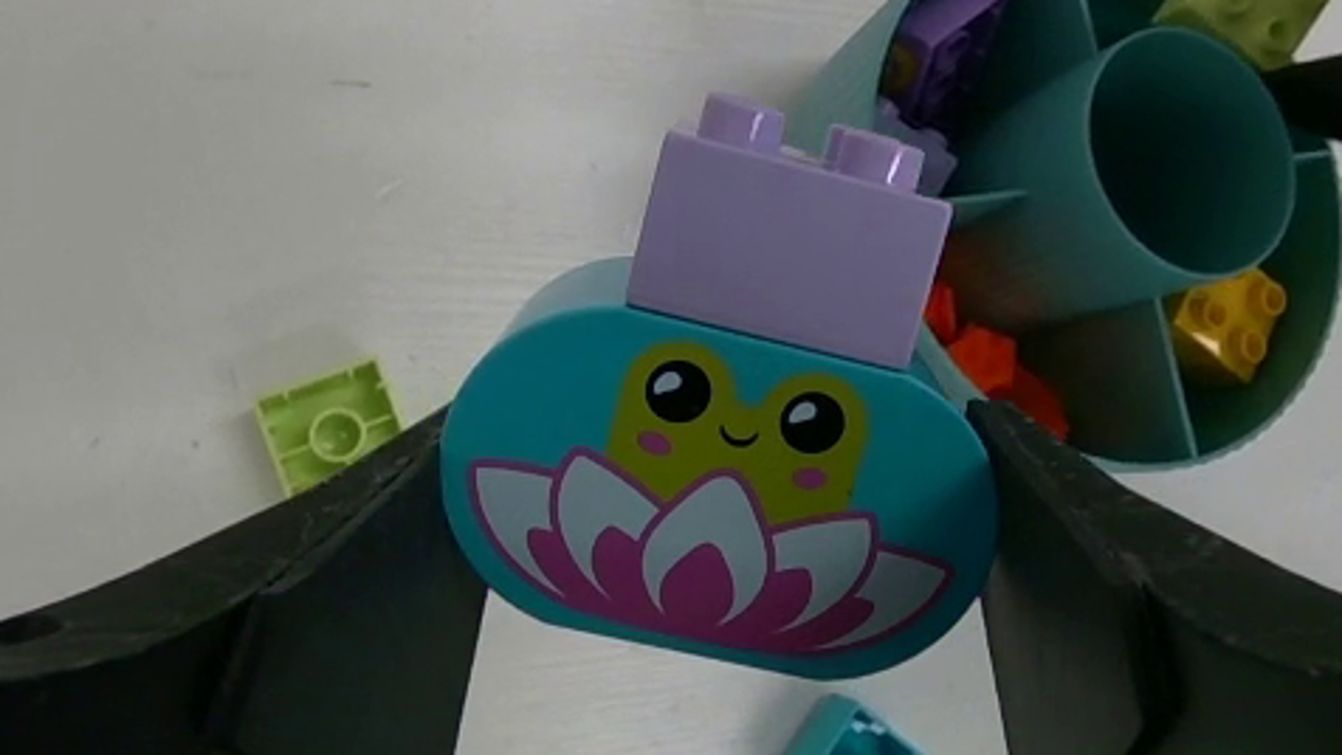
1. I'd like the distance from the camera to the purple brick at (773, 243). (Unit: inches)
5 in
